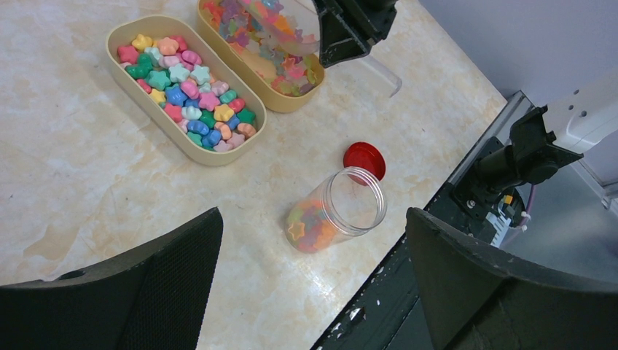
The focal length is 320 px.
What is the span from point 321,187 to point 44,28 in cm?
36.1

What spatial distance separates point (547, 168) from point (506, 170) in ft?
0.200

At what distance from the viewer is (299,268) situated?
0.365 m

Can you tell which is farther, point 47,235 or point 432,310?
point 47,235

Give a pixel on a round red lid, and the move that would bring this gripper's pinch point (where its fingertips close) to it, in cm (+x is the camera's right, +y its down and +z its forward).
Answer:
(364, 159), offset (7.4, -4.2, 31.0)

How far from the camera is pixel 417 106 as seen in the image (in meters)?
0.562

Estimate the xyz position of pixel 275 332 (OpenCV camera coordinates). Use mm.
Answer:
(-41, 166, 329)

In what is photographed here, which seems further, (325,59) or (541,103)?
(541,103)

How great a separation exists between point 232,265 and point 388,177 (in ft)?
0.847

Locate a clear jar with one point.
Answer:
(335,217)

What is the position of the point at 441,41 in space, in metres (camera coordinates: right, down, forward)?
(0.276, -0.289, 0.679)

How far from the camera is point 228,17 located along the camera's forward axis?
0.433 meters

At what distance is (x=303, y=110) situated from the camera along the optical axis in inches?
17.92

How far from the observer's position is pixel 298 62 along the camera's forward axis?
453 mm

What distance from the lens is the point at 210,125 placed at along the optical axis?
1.201 feet

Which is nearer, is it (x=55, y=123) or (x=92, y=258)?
(x=92, y=258)

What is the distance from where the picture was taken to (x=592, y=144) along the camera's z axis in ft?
1.295

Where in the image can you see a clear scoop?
(280, 22)

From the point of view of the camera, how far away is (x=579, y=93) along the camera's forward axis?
15.22 inches
